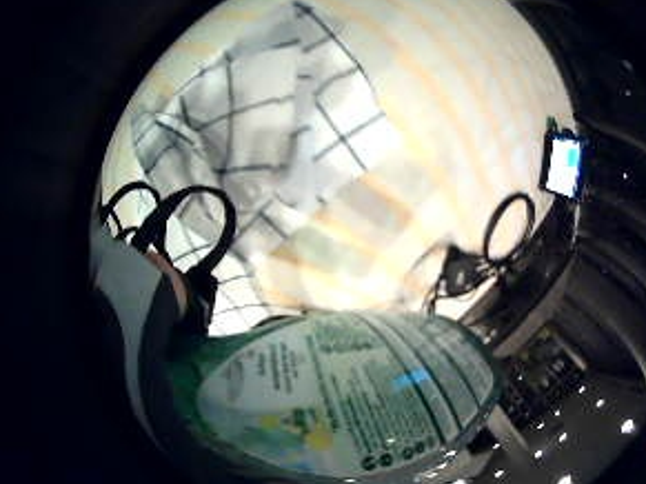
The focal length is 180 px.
Input: distance from camera to pixel (471, 165)? Reply in plain English.
Output: That's 6.1 inches.
Input: Camera-to-pixel (449, 152) range? Reply in plain English.
Output: I'd say 5.9 inches.
Input: Can you tell how far pixel (520, 203) is from the camera? Reply in plain English.
Output: Estimated at 6.6 inches.
Input: Depth reading at pixel (342, 236)? Reply in plain English.
Output: Estimated at 8.0 inches.
Input: Tell me which of pixel (442, 94) and pixel (485, 192) is more distant from the lens. Reply in plain English.
Output: The more distant is pixel (485, 192).
